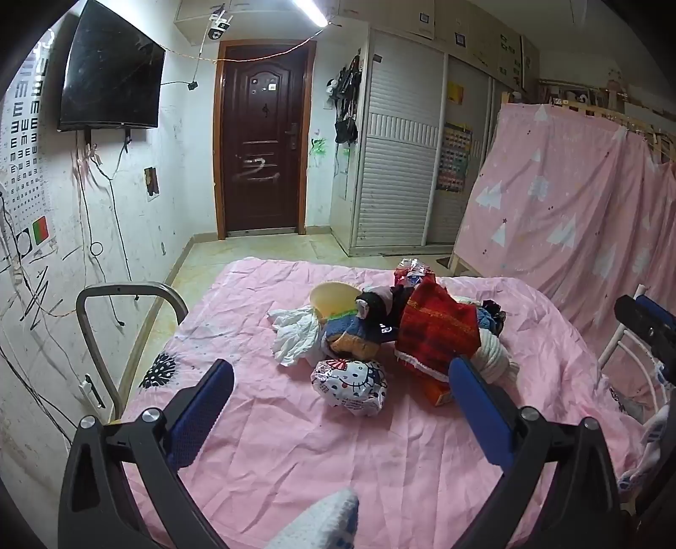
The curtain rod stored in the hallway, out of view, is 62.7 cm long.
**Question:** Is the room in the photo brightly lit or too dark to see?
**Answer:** Brightly lit

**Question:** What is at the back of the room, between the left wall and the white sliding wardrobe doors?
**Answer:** It is a dark reddish-brown door with a wooden frame.

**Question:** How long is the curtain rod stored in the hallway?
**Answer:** 62.7 cm

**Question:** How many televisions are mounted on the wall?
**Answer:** One

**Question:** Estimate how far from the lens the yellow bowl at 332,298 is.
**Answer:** approximately 26.9 cm

